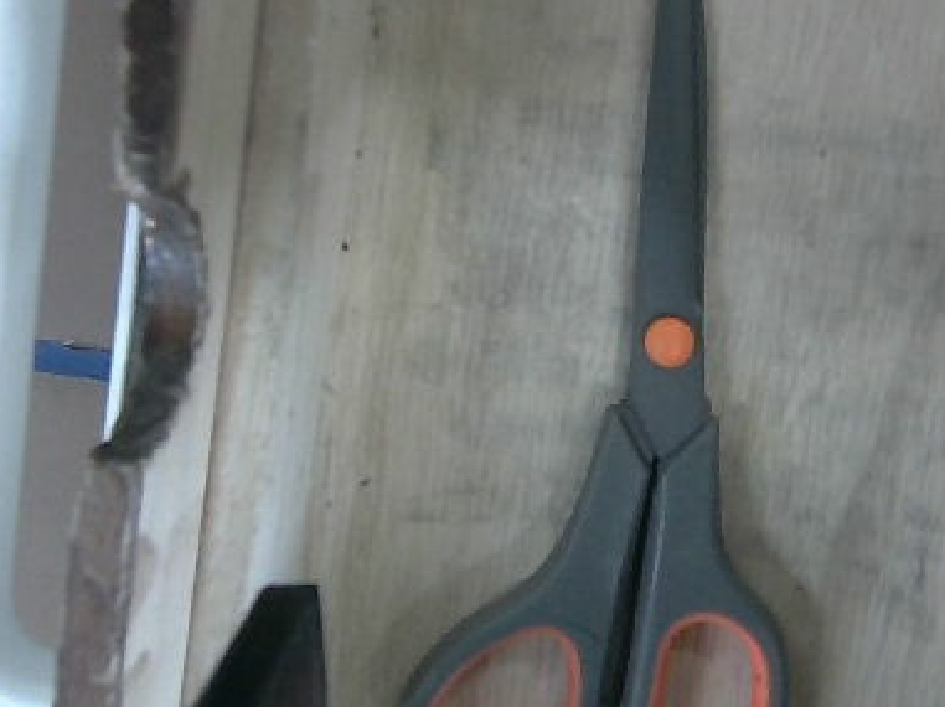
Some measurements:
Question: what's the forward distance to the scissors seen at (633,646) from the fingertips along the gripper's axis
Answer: Approx. 6.2 cm.

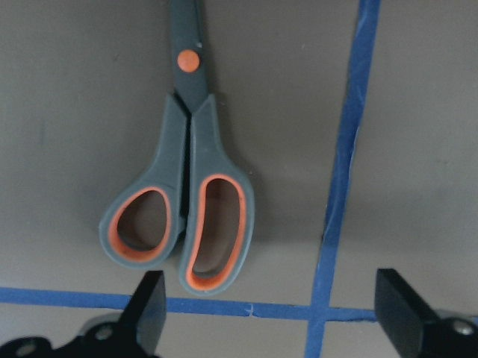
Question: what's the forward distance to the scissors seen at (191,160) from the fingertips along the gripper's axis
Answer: Approx. 1.5 cm.

